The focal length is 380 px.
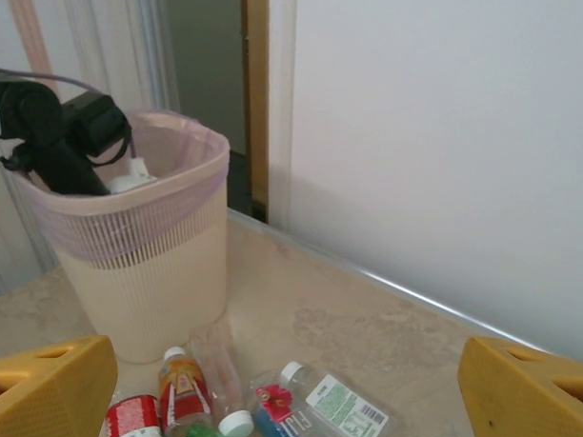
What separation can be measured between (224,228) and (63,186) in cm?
21.7

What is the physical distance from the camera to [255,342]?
60.2 cm

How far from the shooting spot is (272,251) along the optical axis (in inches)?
31.71

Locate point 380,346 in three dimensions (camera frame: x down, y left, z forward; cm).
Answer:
(20.6, -14.3, 60.6)

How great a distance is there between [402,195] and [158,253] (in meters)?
0.47

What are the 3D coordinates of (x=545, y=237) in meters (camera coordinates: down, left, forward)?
(0.031, -0.406, 0.602)

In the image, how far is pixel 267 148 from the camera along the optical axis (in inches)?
34.74

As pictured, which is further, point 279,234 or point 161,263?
point 279,234

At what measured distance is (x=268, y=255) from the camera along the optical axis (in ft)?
2.60

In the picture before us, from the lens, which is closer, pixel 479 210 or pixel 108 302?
pixel 108 302

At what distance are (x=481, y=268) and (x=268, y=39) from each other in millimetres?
599

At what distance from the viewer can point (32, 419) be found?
6.5cm

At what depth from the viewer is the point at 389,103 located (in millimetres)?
662

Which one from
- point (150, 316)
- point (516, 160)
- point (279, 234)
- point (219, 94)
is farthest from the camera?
point (219, 94)

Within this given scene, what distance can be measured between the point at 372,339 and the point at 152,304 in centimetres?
35.1

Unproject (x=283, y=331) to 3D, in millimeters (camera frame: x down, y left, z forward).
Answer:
(188, 14, 623)

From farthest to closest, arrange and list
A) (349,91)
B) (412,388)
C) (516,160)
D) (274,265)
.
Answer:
(274,265) → (349,91) → (516,160) → (412,388)

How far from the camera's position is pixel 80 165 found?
441mm

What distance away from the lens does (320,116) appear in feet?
2.49

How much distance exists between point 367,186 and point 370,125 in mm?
125

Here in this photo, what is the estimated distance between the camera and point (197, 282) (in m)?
0.55

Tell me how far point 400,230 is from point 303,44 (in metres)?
0.41

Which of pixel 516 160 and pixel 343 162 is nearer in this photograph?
pixel 516 160
